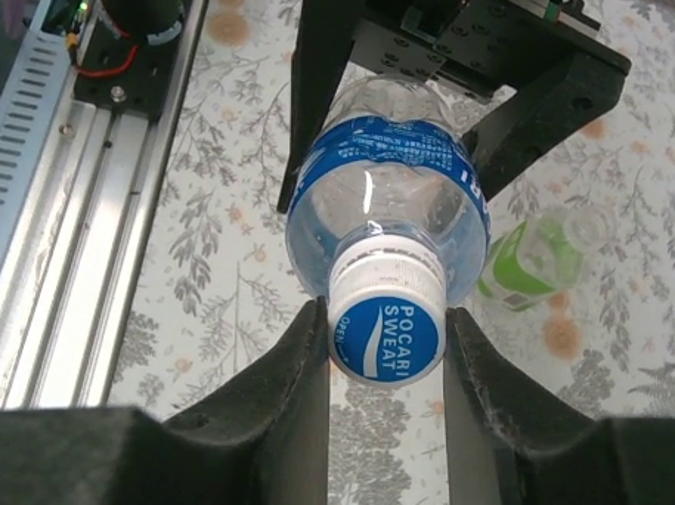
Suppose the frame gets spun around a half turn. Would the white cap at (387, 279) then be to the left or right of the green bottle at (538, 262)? right
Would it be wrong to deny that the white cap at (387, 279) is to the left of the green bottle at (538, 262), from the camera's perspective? yes
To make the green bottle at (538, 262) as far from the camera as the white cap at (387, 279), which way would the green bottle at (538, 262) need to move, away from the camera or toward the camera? toward the camera
